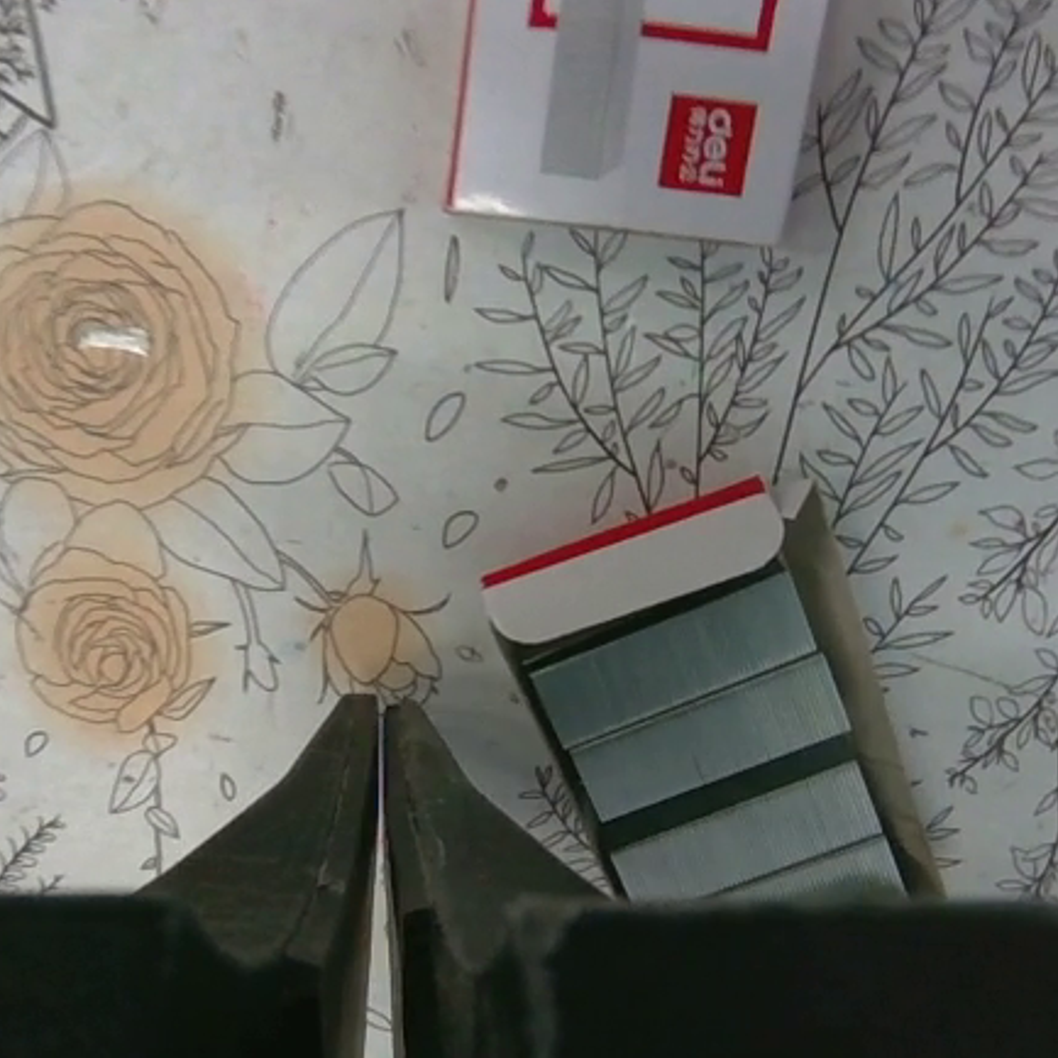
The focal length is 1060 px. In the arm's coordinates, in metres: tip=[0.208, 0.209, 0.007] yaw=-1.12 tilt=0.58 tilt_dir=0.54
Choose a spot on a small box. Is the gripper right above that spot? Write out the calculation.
Small box: at (636, 91)
Where the gripper would land: (380, 706)
Error right in the picture ~ 0.030 m
Error up in the picture ~ 0.080 m
Picture right, in the arm's axes = (cos(yaw), sin(yaw)) = (cos(-1.12), sin(-1.12)) = (0.436, -0.900)
Picture up, in the arm's axes = (-sin(yaw), cos(yaw)) = (0.900, 0.436)
Move = error right * picture right + error up * picture up = 0.030 * (0.436, -0.900) + 0.080 * (0.900, 0.436) = (0.085, 0.008) m
Target = tip + move = (0.208, 0.209) + (0.085, 0.008) = (0.293, 0.217) m
Length of the move = sqrt(0.085**2 + 0.008**2) = 0.085 m
Lined up (within 0.02 m)? 0.085 >= 0.02, so no
